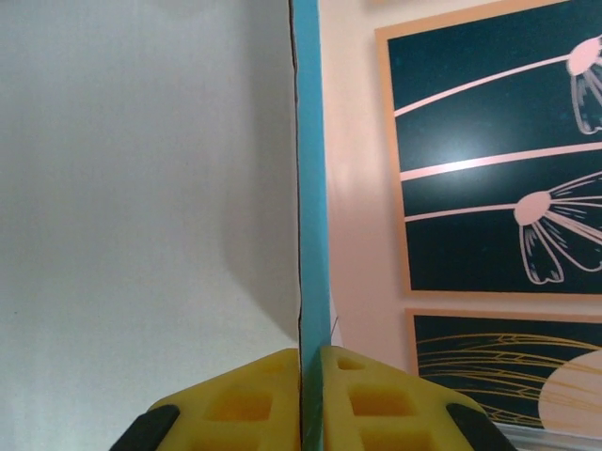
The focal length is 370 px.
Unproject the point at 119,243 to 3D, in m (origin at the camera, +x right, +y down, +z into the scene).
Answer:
(-0.095, 0.008, 0.194)

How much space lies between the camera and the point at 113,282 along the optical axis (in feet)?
0.621

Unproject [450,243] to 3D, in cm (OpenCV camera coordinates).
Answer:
(18.0, 1.7, 44.7)

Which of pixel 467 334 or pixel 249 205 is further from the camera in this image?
pixel 467 334

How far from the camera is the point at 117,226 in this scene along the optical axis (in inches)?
7.60

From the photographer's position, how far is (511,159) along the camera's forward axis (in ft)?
1.246

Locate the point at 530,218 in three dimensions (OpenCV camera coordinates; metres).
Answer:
(0.251, -0.012, 0.404)

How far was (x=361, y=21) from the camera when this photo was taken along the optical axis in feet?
1.173

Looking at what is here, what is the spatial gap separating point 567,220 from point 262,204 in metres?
0.324

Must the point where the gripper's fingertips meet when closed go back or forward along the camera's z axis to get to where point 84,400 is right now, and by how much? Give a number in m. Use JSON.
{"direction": "forward", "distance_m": 0.078}

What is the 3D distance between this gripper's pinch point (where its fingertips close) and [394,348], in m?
0.505

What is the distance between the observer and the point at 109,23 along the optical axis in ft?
0.631

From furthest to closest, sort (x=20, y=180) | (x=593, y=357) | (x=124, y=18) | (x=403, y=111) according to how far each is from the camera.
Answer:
(x=593, y=357)
(x=403, y=111)
(x=124, y=18)
(x=20, y=180)

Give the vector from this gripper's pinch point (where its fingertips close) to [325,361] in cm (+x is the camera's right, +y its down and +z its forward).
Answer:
(0.3, -0.6, -1.3)

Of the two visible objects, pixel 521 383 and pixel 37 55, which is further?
pixel 521 383

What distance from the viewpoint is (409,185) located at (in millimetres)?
425

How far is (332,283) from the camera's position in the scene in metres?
0.529

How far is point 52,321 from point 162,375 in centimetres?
8.0

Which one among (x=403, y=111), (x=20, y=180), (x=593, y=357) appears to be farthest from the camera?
(x=593, y=357)

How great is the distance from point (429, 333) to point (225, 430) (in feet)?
1.698

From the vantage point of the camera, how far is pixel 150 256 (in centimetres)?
21.3

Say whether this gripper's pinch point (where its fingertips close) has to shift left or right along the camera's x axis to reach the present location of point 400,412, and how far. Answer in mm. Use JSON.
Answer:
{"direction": "right", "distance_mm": 17}

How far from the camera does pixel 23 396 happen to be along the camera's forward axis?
5.79 inches

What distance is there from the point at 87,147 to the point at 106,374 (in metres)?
0.112

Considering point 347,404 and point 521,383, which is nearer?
point 347,404

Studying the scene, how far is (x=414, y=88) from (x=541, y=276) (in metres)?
0.266

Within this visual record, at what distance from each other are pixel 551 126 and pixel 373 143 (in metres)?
0.171
